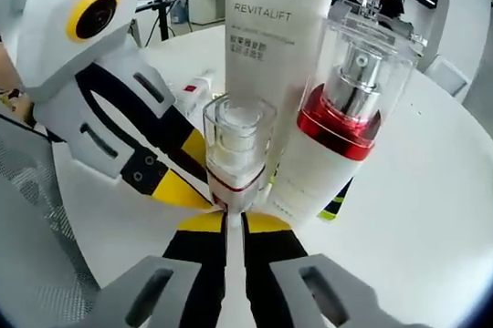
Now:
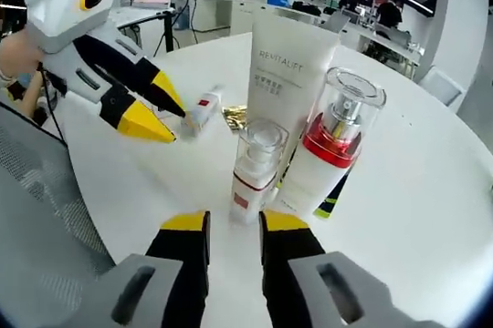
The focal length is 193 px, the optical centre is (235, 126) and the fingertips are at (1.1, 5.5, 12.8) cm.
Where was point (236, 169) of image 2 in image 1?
[208, 163]
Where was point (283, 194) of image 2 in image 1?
[275, 195]
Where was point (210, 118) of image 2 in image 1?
[198, 105]
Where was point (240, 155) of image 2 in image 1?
[210, 143]
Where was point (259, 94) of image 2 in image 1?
[237, 60]
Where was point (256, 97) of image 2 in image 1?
[233, 66]
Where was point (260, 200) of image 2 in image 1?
[243, 204]
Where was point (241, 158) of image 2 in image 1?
[213, 147]
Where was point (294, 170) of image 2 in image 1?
[288, 163]
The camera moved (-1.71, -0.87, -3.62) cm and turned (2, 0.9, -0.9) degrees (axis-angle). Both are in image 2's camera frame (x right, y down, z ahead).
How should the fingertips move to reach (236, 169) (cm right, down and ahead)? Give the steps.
Match in image 1: (208, 163)
Lens distortion: small
With the camera's turn undone = (208, 163) rotated by (-2, -0.9, 0.9) degrees = (204, 170)
Shift in x = 204 - 236 = -32 px
Pixels from centre = 204 - 235 = -31 px
Depth = (focal length × move right - pixels from centre × move ahead) / shift = (193 × (-1.71) - (-31) × (-3.62)) / (-32) = (-330.03 - 112.22) / (-32) = -442.25 / (-32) = 13.8 cm
Right of the camera = (x - centre x) × depth / focal length = (236 - 235) × 13.8 / 193 = 0.1 cm
Down from the camera = (y - centre y) × depth / focal length = (169 - 126) × 13.8 / 193 = 3.1 cm
From the fingertips = (right, down, depth) - fingertips = (0.1, 3.1, 13.8) - (1.1, 5.5, 12.8) = (-1.0, -2.4, 1.0) cm
Is that point where the fingertips would close? no
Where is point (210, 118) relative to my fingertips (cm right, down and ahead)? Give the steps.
Match in image 1: (198, 105)
Lens distortion: small
With the camera's turn undone = (198, 105) rotated by (-2, -0.9, 0.9) degrees = (195, 111)
Shift in x = 195 - 210 = -15 px
Pixels from centre = 195 - 235 = -40 px
Depth = (focal length × move right - pixels from centre × move ahead) / shift = (193 × (-1.71) - (-40) × (-3.62)) / (-15) = (-330.03 - 144.8) / (-15) = -474.83 / (-15) = 31.7 cm
Right of the camera = (x - centre x) × depth / focal length = (210 - 235) × 31.7 / 193 = -4.1 cm
Down from the camera = (y - centre y) × depth / focal length = (118 - 126) × 31.7 / 193 = -1.3 cm
From the fingertips = (right, down, depth) - fingertips = (-4.1, -1.3, 31.7) - (1.1, 5.5, 12.8) = (-5.2, -6.8, 18.9) cm
Is that point where the fingertips would close? no
